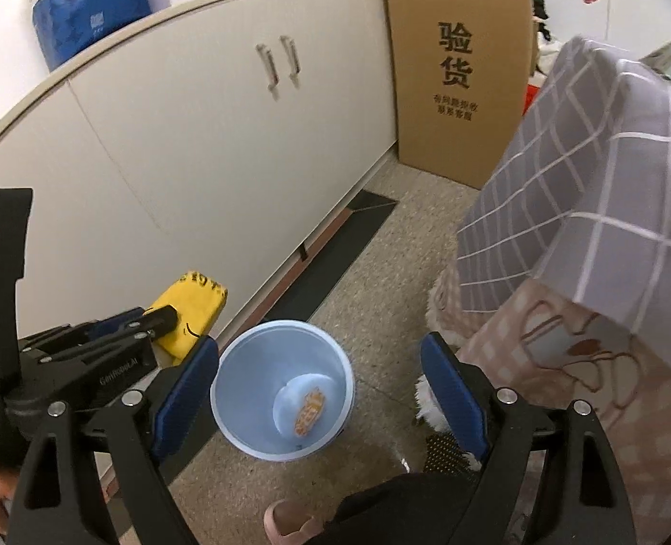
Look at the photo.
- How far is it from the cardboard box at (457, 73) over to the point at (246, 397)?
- about 41.5 inches
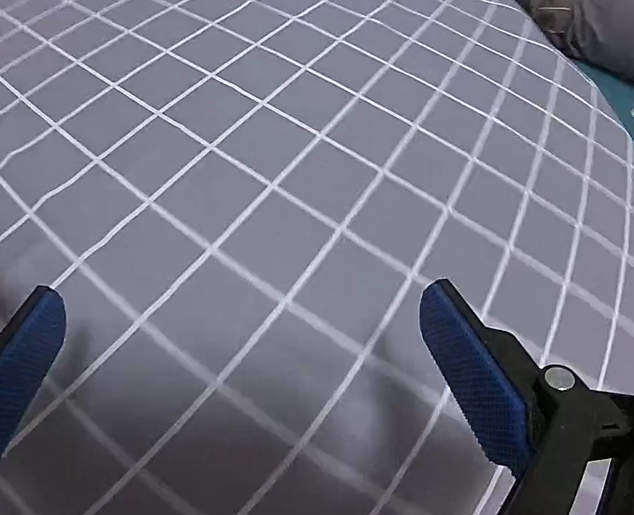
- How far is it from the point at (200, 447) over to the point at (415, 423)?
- about 2.7 inches
